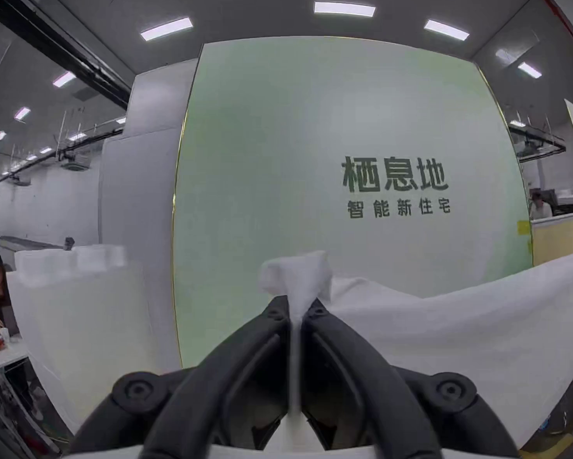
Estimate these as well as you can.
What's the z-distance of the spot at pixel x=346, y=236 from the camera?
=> Maybe 48.9 centimetres.
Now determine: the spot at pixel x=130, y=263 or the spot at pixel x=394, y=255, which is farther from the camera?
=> That's the spot at pixel x=394, y=255.
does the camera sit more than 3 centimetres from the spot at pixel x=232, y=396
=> yes
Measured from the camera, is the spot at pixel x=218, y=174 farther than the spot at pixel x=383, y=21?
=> no
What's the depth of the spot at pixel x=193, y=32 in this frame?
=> Its depth is about 303.3 centimetres.
